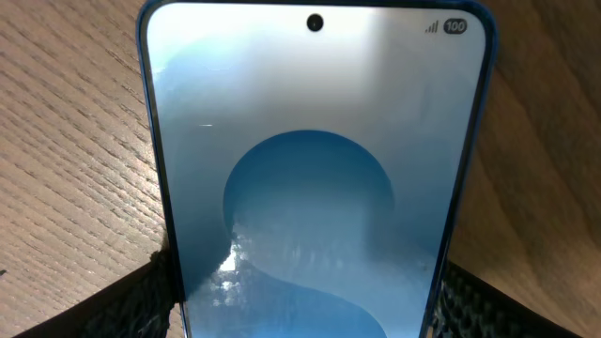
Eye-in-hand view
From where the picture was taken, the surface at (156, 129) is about 72 mm away.
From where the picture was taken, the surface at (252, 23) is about 63 mm away.
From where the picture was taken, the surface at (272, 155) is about 73 mm away.
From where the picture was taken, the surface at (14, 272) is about 97 mm away.
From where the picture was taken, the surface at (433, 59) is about 65 mm away.
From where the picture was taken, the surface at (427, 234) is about 80 mm away.
